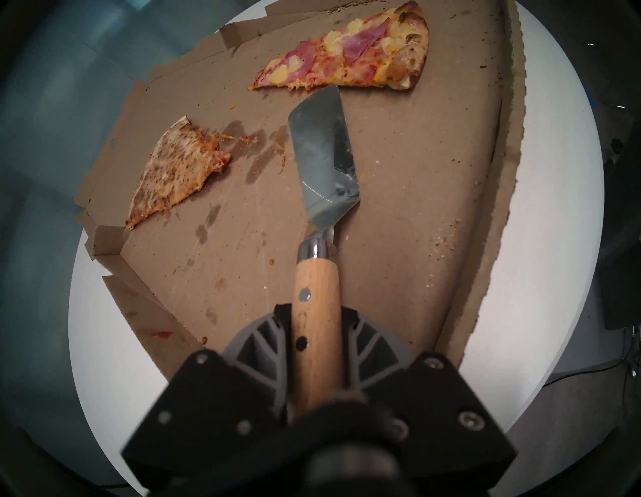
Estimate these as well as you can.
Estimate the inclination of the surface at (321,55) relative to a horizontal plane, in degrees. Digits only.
4
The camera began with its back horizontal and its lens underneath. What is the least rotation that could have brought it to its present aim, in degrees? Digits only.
34
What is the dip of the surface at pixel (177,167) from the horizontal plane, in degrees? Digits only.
3
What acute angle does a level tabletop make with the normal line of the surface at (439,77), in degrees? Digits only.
89
